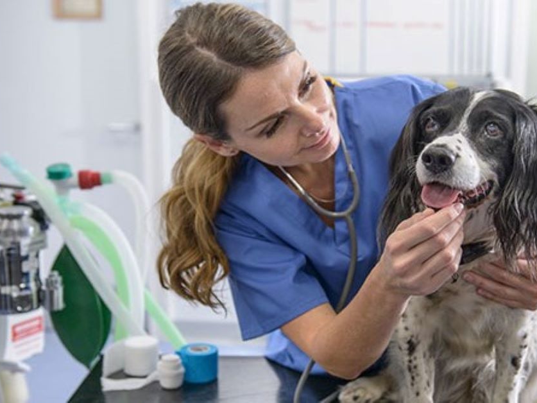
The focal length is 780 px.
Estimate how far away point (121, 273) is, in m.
1.988
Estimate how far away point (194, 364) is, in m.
1.568
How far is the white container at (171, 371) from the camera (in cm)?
154.8
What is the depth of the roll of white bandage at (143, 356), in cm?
159.8
